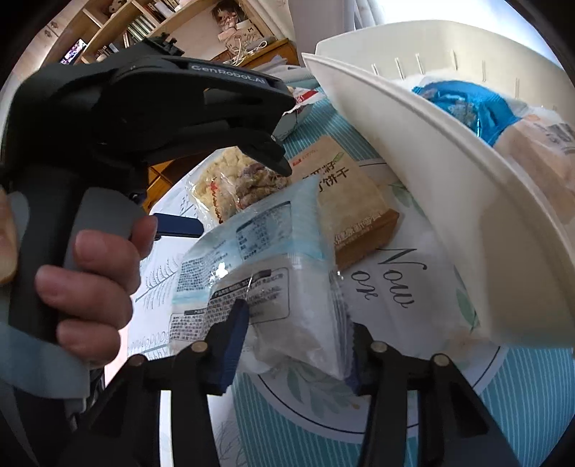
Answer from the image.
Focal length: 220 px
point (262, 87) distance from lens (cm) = 8.5
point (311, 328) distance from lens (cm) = 8.7
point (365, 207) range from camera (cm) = 13.9
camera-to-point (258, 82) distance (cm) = 8.6
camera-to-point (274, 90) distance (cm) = 9.0
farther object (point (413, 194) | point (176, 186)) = point (176, 186)
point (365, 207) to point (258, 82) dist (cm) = 10.1
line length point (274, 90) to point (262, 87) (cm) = 0.8
